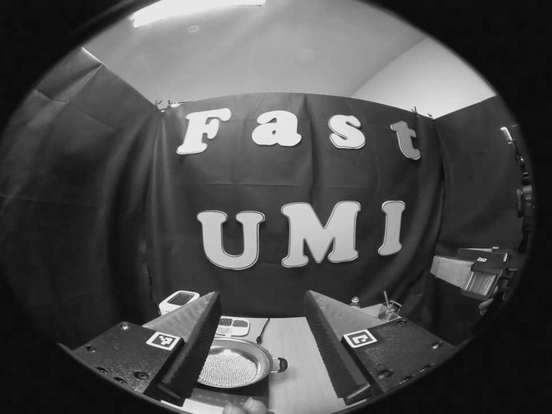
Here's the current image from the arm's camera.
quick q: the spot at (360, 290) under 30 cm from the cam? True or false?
False.
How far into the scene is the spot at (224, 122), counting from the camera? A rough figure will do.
~82 cm.
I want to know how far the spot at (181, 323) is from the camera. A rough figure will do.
~7 cm.
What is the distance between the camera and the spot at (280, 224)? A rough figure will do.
~74 cm.
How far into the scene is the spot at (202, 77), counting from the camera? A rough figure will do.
~135 cm.
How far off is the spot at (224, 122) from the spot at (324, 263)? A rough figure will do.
~89 cm.
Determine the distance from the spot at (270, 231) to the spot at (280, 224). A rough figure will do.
~5 cm.
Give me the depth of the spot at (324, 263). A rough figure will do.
~73 cm.
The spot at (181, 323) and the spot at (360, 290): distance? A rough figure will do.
~89 cm.
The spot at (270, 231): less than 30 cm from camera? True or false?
False.
